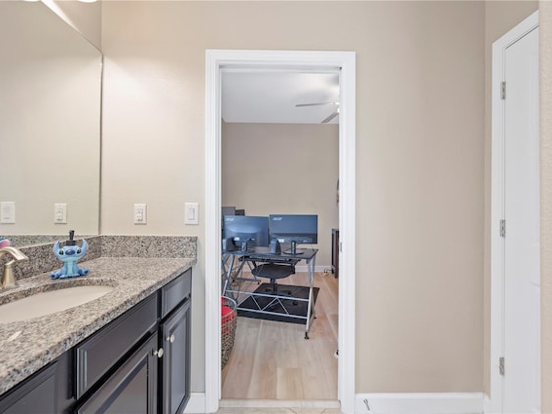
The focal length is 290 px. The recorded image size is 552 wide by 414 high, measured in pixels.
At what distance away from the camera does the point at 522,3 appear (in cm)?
149

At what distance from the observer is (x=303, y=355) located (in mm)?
2452

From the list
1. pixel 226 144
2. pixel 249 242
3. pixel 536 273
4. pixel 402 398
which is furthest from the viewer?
pixel 226 144

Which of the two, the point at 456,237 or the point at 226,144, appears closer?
the point at 456,237

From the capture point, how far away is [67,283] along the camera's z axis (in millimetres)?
1271

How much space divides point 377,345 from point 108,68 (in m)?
2.35

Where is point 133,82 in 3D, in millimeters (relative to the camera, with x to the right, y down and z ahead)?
(-864, -759, 1789)

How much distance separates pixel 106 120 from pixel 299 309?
274 cm

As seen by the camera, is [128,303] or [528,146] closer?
[128,303]

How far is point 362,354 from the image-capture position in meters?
1.76

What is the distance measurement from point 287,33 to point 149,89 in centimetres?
91

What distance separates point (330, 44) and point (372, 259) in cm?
135

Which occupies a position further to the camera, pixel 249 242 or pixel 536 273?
pixel 249 242

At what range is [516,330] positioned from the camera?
156cm

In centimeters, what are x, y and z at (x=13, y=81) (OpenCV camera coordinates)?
(-110, -53, 125)

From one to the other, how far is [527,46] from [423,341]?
1730 mm

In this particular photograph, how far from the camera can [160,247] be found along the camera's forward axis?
177cm

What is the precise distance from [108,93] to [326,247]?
14.6 feet

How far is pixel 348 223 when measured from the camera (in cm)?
177

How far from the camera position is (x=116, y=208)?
5.90 ft

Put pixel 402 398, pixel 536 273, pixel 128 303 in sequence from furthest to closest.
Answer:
pixel 402 398
pixel 536 273
pixel 128 303

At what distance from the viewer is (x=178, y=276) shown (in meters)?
1.55

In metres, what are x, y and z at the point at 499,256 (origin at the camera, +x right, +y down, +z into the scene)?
(1.30, 0.29, 1.65)
